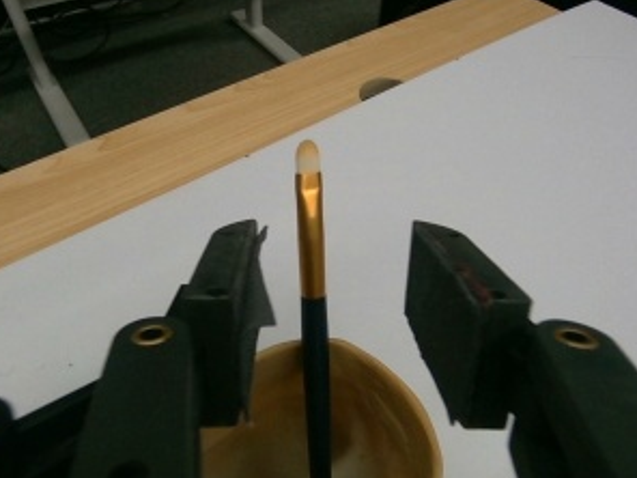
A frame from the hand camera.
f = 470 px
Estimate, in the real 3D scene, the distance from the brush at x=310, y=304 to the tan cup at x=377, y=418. Approx. 2.3 inches.
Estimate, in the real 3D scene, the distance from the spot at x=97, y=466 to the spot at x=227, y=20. Approx. 74.5 inches.
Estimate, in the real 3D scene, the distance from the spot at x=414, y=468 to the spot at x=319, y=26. Approx. 69.8 inches.
